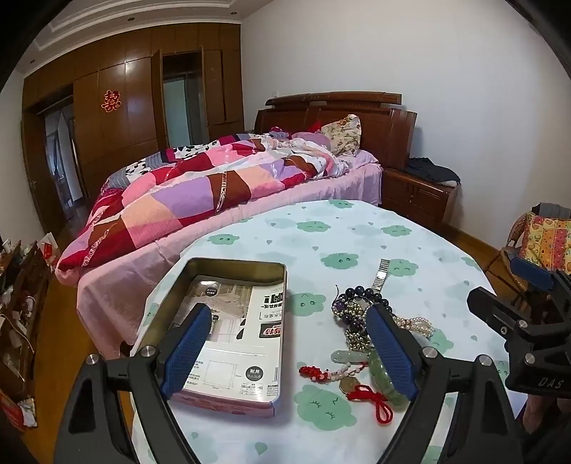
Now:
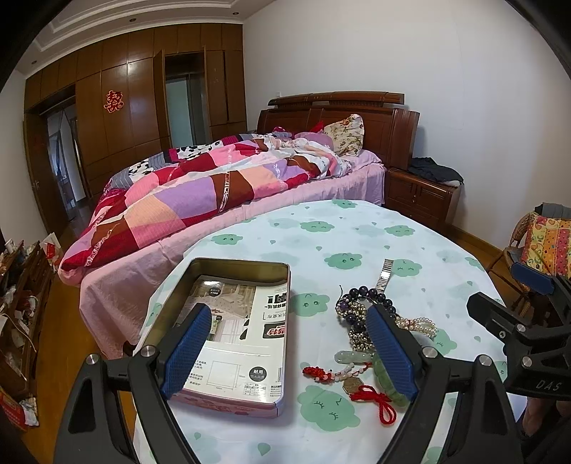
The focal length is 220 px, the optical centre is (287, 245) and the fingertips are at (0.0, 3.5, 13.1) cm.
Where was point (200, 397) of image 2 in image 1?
[197, 397]
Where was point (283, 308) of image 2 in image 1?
[280, 307]
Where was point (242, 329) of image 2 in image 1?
[238, 329]
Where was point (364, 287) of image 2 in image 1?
[360, 287]
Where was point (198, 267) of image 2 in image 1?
[194, 267]
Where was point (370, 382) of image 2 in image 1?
[366, 381]
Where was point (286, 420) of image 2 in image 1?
[282, 420]
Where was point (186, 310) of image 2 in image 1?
[184, 310]
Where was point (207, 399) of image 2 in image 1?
[204, 398]
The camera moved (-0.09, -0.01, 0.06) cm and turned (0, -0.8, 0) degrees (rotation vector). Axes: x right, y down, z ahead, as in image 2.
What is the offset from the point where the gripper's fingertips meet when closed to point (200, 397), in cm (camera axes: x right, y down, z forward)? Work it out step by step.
Match in image 1: (197, 397)
Lens distortion: too large to triangulate
Estimated depth ~ 15.1 cm
Right of the camera ~ -7.9 cm
Down from the camera ~ 13.6 cm
From the fingertips = (right, down, depth) - fingertips = (-7.9, 13.6, 15.1) - (0.0, 3.5, 13.1) = (-7.9, 10.1, 2.0) cm
Would the fingertips close on that exact spot? no
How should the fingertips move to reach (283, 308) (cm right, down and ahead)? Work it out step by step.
Match in image 1: (280, 307)
Lens distortion: small
Without the rotation = (280, 307) rotated by (0, 0.8, 0) degrees = (283, 307)
Shift in y = 307 - 308 = -1 px, too small to triangulate
Estimated depth ~ 29.1 cm
Right of the camera ~ -0.5 cm
Down from the camera ~ 8.5 cm
From the fingertips = (right, down, depth) - fingertips = (-0.5, 8.5, 29.1) - (0.0, 3.5, 13.1) = (-0.5, 5.0, 16.0) cm
Would the fingertips close on that exact spot? no
